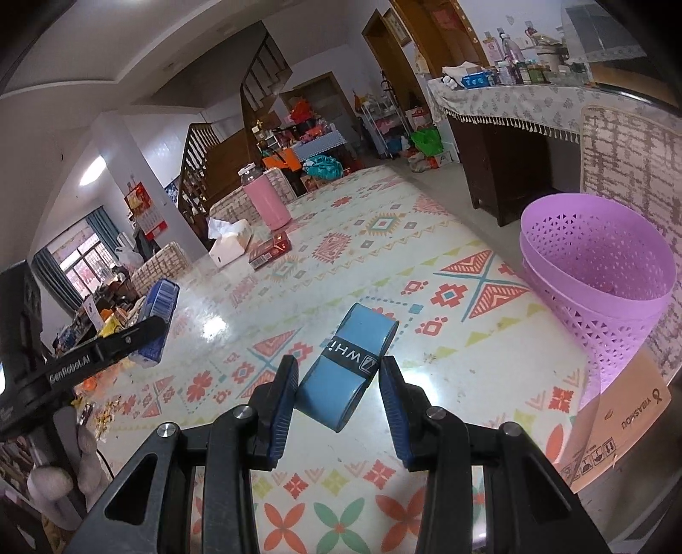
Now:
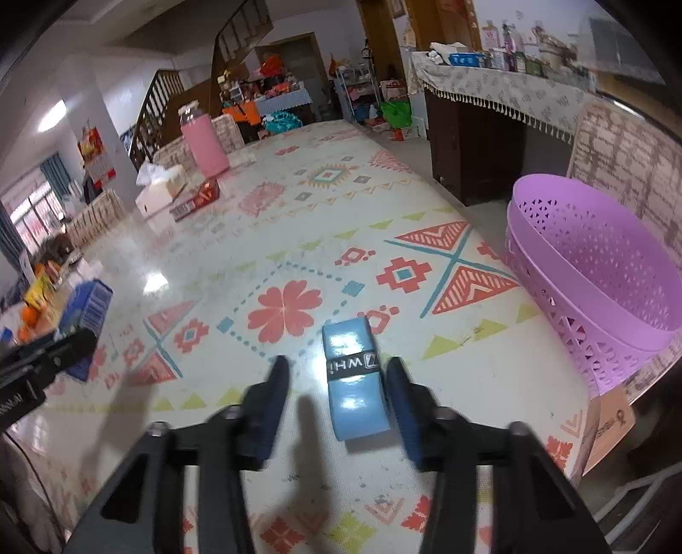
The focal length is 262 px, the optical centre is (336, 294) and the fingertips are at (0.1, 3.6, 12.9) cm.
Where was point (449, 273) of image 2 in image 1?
[479, 290]
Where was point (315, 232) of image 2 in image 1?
[383, 272]
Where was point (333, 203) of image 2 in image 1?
[392, 248]
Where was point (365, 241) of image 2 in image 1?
[420, 275]
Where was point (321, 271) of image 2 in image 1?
[392, 300]
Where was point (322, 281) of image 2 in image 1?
[394, 306]
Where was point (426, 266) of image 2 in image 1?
[463, 287]
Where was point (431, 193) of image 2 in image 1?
[464, 230]
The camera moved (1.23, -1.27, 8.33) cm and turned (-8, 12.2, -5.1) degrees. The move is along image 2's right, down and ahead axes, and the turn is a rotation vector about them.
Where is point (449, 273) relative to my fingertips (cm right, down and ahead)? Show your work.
Same point in image 1: (479, 290)
Lens distortion: too large to triangulate
Depth by eye: about 16.4 cm
Right of the camera: about 7.6 cm
Down from the camera: about -1.4 cm
Offset = (right, down, depth) - fingertips = (7.6, -1.4, 16.4) - (0.1, 3.6, 12.9) = (7.5, -5.0, 3.5) cm
Would the fingertips close on that exact spot? no
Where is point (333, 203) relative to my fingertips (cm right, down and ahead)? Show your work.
Same point in image 1: (392, 248)
Lens distortion: too large to triangulate
Depth by eye: about 26.1 cm
Right of the camera: about -0.3 cm
Down from the camera: about -9.4 cm
Offset = (right, down, depth) - fingertips = (-0.3, -9.4, 26.1) - (0.1, 3.6, 12.9) = (-0.4, -13.0, 13.2) cm
Would the fingertips close on that exact spot? no
